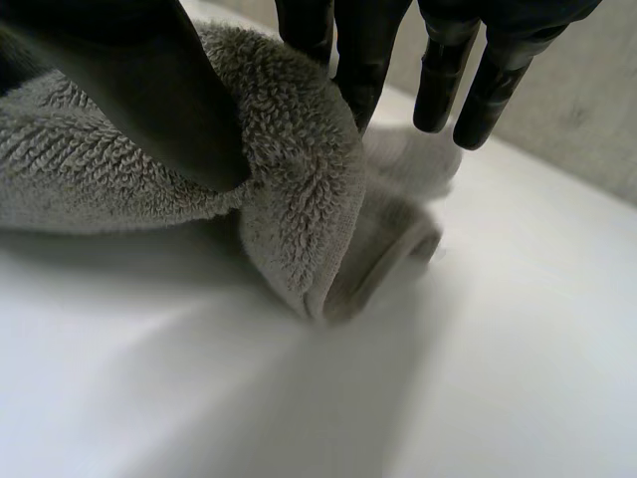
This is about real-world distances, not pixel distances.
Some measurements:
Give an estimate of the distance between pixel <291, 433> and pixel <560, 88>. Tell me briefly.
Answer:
distance from pixel <291, 433> to pixel <560, 88> is roughly 57.6 cm
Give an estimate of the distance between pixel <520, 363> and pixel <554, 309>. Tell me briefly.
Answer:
The Euclidean distance from pixel <520, 363> to pixel <554, 309> measures 7.6 cm.
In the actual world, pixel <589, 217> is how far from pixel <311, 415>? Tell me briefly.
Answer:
From pixel <589, 217> to pixel <311, 415> it is 42.3 cm.
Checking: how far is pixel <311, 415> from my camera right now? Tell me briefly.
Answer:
In camera coordinates, pixel <311, 415> has a depth of 16.1 cm.
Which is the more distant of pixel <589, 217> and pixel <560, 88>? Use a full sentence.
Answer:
In this photo, of pixel <589, 217> and pixel <560, 88>, the more distant one is pixel <560, 88>.
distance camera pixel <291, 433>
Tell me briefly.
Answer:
Pixel <291, 433> has a depth from the camera of 15.3 cm.
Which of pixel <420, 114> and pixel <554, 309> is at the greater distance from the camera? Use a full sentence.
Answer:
Of pixel <420, 114> and pixel <554, 309>, the one farther from the camera is pixel <554, 309>.
